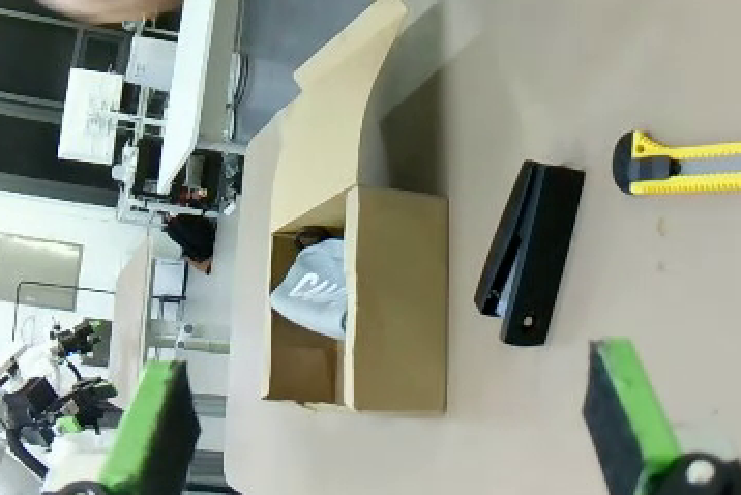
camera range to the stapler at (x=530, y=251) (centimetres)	47
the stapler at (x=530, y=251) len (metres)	0.12
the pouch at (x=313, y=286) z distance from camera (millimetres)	730
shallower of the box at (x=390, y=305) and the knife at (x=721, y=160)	knife
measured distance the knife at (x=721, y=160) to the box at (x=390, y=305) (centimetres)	31
